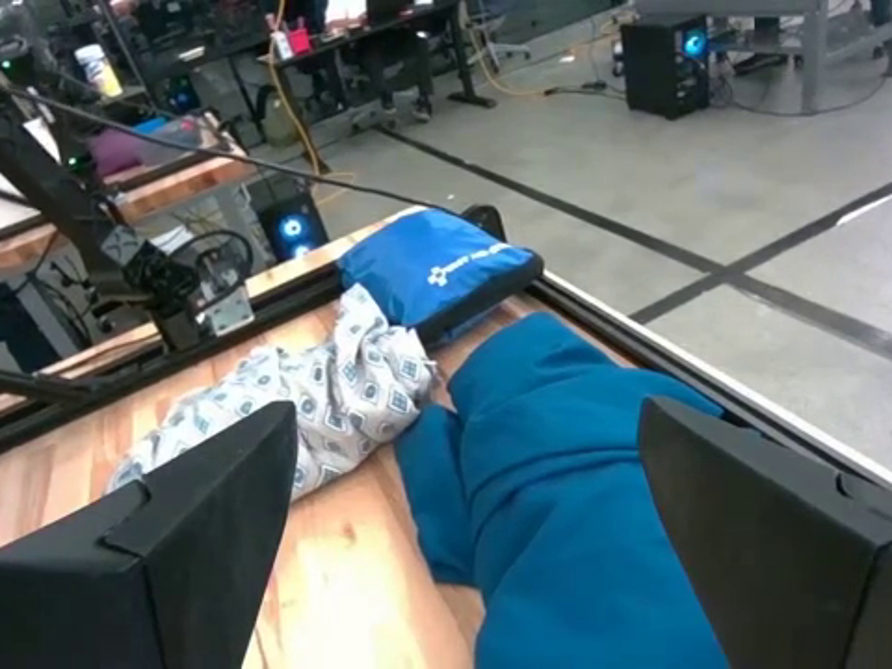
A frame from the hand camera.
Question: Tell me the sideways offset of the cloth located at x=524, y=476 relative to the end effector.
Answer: About 4.8 cm right.

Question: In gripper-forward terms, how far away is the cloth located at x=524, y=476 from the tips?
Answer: 21.1 cm forward.

